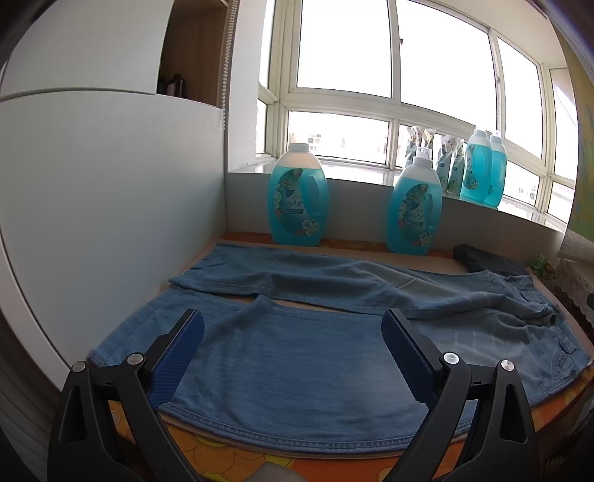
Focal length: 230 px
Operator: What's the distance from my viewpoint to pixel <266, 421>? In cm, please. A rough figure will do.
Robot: 19 cm
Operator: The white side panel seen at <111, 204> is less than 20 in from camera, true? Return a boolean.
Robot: True
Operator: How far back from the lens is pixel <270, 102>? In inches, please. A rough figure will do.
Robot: 47 in
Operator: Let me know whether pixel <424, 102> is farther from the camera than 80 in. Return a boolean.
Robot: False
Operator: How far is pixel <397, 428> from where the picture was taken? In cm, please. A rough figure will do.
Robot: 17 cm
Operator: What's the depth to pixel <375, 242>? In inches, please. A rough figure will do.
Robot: 25 in
